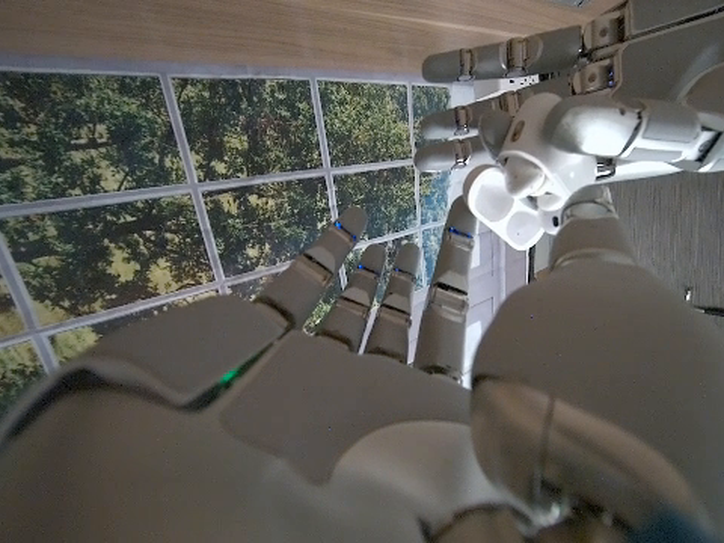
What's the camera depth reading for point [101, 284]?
478 mm
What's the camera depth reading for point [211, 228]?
527 mm
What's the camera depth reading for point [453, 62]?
211 mm
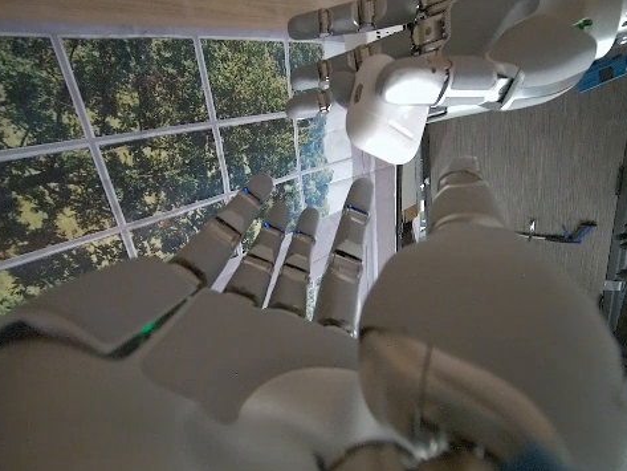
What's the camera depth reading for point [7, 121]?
391 mm
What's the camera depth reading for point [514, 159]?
1676 mm
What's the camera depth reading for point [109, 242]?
484 mm
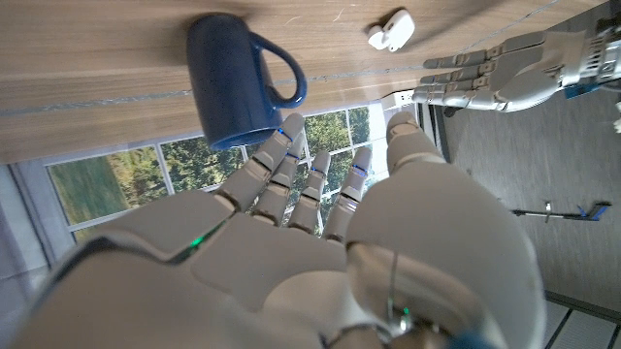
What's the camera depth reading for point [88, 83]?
246 mm
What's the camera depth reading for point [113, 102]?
303 mm
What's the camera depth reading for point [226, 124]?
202 mm
